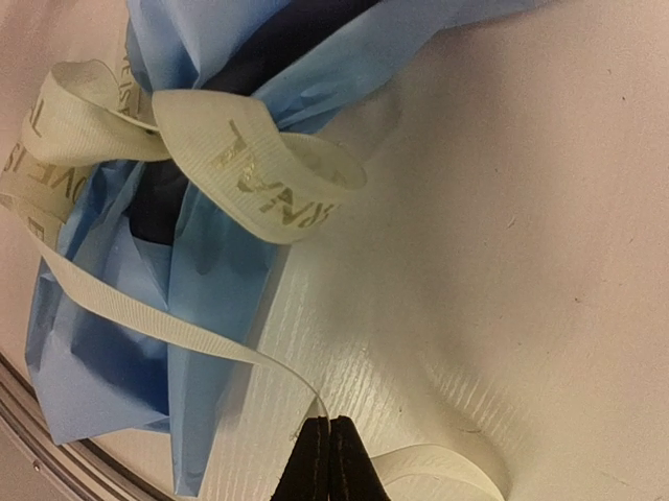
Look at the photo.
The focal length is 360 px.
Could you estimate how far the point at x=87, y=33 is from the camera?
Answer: 6.8 in
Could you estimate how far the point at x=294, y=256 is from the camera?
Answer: 6.0 in
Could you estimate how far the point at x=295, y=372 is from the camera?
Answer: 6.2 in
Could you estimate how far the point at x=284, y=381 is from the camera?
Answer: 6.3 in
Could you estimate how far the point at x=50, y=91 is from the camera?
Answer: 2.8 in
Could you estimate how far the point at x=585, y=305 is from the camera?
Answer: 4.8 in
